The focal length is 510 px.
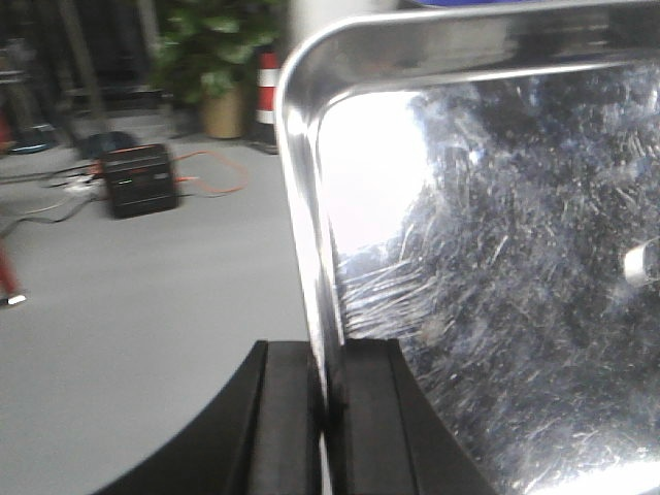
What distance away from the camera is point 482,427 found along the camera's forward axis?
0.493 ft

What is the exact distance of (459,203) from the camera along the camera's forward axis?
0.159m

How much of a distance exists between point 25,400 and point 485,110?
62.62 inches

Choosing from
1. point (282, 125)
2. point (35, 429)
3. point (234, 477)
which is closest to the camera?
point (234, 477)

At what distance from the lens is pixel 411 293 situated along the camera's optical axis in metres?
0.152

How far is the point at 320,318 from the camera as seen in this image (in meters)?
0.116

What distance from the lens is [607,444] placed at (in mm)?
166

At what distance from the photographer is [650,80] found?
0.604 ft

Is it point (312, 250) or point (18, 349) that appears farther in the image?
point (18, 349)

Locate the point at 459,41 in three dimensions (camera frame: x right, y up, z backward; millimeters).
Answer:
(47, 60, -167)

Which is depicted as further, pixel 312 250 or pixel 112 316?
pixel 112 316

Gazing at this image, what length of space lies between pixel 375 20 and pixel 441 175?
0.168 ft

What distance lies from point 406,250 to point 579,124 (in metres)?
0.072

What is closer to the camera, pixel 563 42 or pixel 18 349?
pixel 563 42

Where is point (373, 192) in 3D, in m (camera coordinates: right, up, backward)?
(0.018, 0.010, -0.156)

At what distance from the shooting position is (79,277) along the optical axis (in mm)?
1893

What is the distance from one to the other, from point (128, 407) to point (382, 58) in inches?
51.10

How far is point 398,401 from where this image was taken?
9.4 cm

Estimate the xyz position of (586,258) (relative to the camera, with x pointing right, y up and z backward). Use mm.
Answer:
(85, -10, -162)

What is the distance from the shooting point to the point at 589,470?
160mm

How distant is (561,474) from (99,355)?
55.40 inches

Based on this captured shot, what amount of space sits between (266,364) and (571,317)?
0.339 ft

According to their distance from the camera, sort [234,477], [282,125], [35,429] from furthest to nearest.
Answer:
[35,429], [282,125], [234,477]
